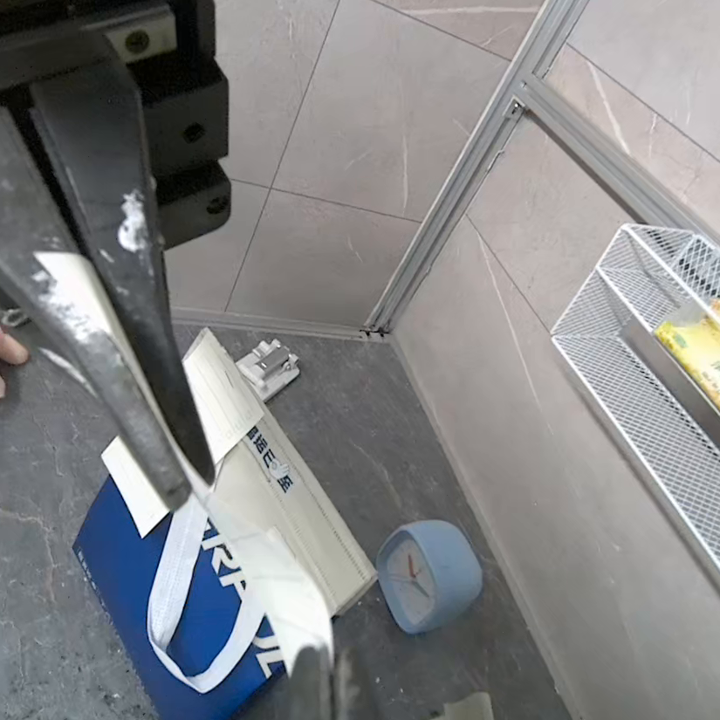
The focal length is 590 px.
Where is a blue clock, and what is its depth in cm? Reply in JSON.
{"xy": [426, 558], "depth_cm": 59.1}
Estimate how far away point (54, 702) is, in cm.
45.8
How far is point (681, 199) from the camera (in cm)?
61.1
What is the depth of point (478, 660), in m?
0.640
